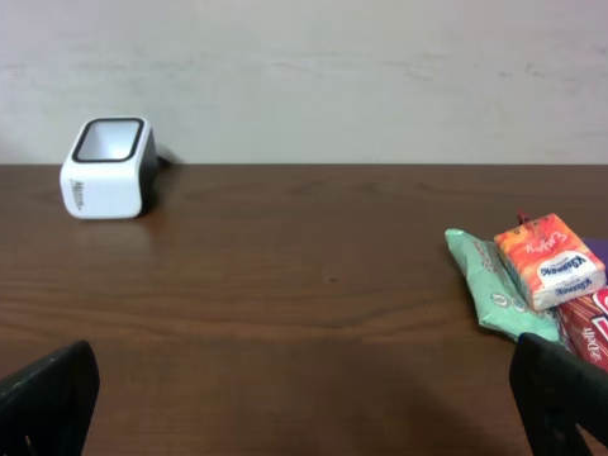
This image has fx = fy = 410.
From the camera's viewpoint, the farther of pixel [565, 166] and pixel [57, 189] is pixel [565, 166].
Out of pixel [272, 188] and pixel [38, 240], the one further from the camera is pixel [272, 188].
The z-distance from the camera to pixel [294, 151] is 60.6cm.
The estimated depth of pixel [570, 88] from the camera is 58.1cm.
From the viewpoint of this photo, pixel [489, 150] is 62.3cm away.
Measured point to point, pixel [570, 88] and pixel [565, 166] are 11.6cm apart.
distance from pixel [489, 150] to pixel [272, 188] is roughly 33.6cm
